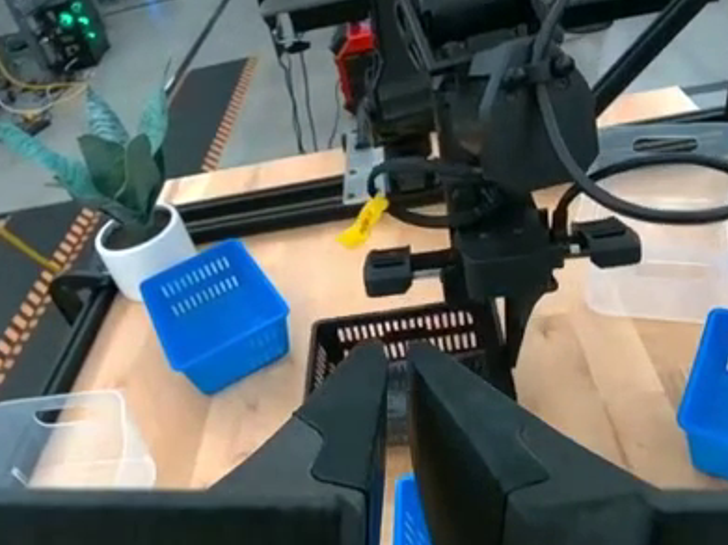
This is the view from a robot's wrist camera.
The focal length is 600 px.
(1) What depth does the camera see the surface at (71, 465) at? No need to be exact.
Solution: The photo places the surface at (71, 465) at a depth of 51 centimetres.
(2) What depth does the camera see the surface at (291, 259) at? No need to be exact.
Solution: The photo places the surface at (291, 259) at a depth of 68 centimetres.
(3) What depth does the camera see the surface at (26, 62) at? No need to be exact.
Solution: The photo places the surface at (26, 62) at a depth of 445 centimetres.
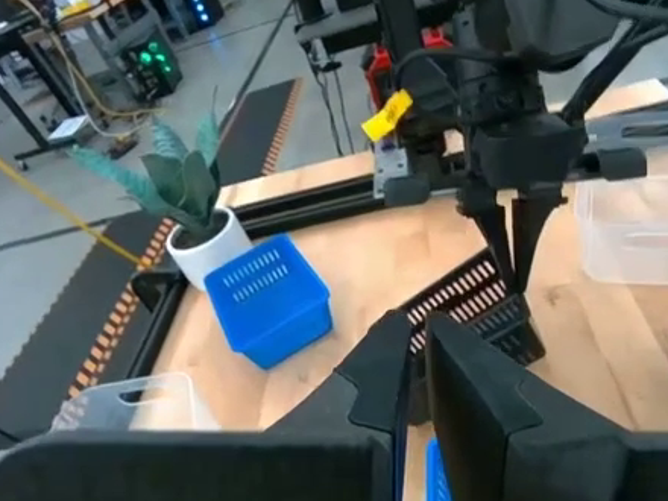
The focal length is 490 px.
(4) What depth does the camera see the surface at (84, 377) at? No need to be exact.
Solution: The photo places the surface at (84, 377) at a depth of 196 centimetres.
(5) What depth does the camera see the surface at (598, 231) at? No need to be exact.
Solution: The photo places the surface at (598, 231) at a depth of 44 centimetres.
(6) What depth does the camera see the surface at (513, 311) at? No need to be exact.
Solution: The photo places the surface at (513, 311) at a depth of 35 centimetres.
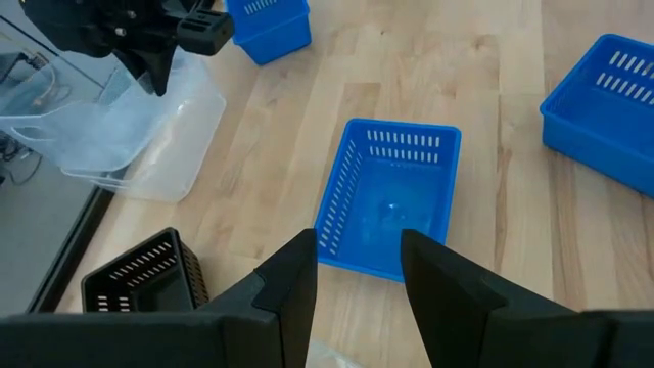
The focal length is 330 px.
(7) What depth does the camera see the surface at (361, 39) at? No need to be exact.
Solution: The photo places the surface at (361, 39) at a depth of 47 centimetres.
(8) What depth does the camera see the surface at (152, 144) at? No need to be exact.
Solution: The photo places the surface at (152, 144) at a depth of 38 centimetres.
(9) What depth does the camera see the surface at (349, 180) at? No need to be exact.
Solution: The photo places the surface at (349, 180) at a depth of 35 centimetres.
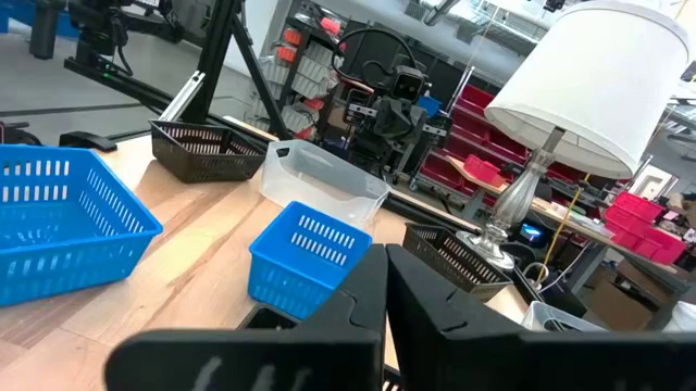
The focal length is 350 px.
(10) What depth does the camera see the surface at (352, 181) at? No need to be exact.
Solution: The photo places the surface at (352, 181) at a depth of 67 centimetres.
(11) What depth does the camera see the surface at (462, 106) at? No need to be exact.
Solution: The photo places the surface at (462, 106) at a depth of 435 centimetres.
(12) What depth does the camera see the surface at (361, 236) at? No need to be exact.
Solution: The photo places the surface at (361, 236) at a depth of 45 centimetres.
